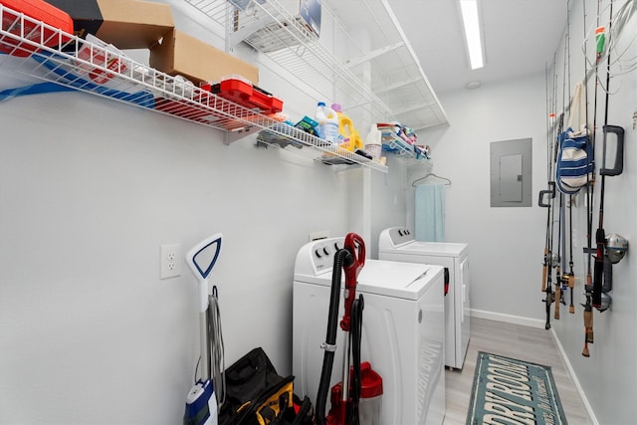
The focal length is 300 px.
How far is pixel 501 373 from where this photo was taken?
7.79 ft

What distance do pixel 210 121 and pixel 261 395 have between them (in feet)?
3.70

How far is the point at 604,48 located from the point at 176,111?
2.15 meters

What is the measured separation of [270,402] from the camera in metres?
1.23

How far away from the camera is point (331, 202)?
7.12ft

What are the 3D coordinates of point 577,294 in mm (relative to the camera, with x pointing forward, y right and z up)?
(2145, 1876, -591)

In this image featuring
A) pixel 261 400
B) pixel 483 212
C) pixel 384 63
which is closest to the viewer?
pixel 261 400

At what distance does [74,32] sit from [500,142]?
12.9 feet

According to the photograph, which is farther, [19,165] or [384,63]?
[384,63]

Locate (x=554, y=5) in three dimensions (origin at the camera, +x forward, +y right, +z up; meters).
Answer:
(2.25, 1.80, 1.57)

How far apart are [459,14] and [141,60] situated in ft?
7.80

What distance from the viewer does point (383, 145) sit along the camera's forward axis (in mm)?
2543

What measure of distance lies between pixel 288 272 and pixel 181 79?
1.17 meters

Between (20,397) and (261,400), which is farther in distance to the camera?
(261,400)

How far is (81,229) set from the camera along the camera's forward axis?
88cm

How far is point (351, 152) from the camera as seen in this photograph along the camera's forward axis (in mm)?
1706

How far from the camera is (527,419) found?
1847 mm

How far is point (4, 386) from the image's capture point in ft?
2.46

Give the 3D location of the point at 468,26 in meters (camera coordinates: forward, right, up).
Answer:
(2.38, 1.20, 1.49)

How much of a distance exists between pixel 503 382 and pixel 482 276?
1560 millimetres

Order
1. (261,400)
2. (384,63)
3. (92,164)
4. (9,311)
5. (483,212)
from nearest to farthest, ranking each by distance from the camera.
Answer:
(9,311) < (92,164) < (261,400) < (384,63) < (483,212)

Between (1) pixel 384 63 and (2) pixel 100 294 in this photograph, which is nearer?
(2) pixel 100 294

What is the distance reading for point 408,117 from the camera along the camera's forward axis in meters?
3.61
